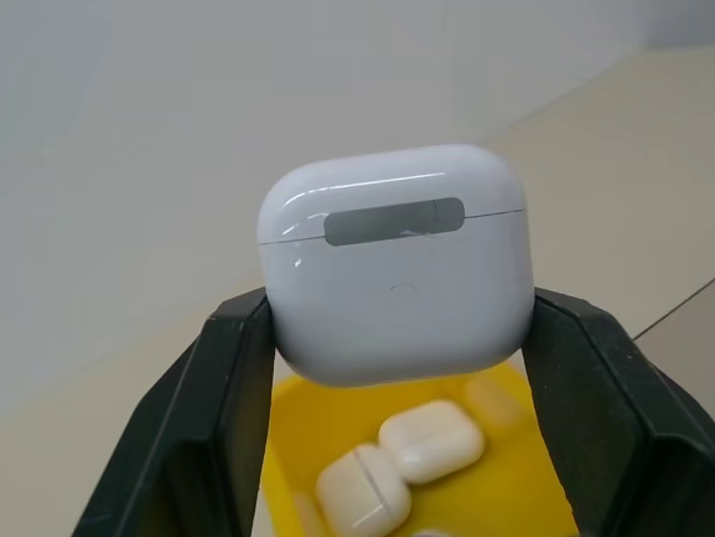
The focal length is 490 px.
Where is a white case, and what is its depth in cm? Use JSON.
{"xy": [413, 287], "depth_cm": 8.5}
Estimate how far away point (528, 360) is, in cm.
9.6
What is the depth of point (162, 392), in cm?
6.7
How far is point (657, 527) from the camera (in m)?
0.063
